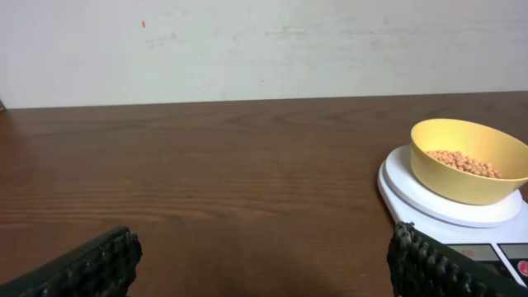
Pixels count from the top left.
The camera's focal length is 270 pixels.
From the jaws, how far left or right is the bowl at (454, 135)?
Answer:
238 millimeters to the right
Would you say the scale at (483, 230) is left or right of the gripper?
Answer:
right
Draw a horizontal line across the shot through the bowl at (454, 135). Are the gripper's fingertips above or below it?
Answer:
below
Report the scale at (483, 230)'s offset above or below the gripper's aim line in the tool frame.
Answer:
117 millimeters down
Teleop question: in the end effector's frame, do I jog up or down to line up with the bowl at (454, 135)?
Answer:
down
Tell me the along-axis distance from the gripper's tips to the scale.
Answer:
about 131 millimeters
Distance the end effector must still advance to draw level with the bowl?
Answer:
about 239 millimeters
